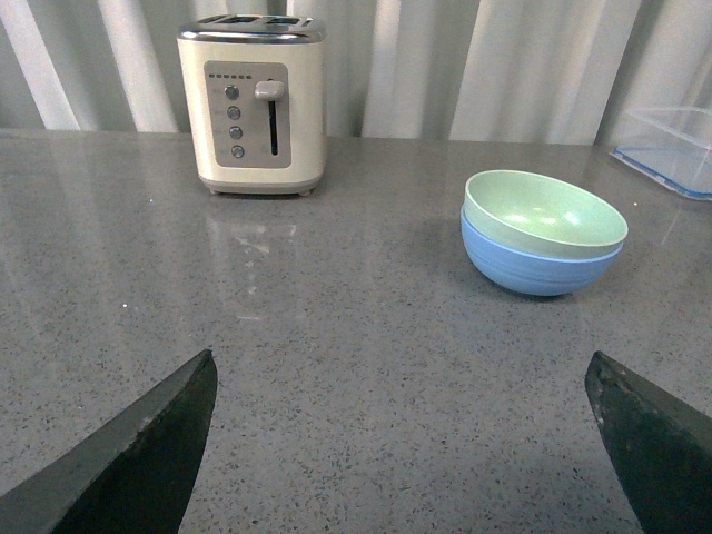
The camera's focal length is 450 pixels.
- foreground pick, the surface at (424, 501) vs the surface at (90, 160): the surface at (424, 501)
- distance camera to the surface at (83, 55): 71 centimetres
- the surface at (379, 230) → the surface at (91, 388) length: 31 centimetres
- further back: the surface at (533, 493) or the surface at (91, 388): the surface at (91, 388)
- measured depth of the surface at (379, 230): 49 centimetres
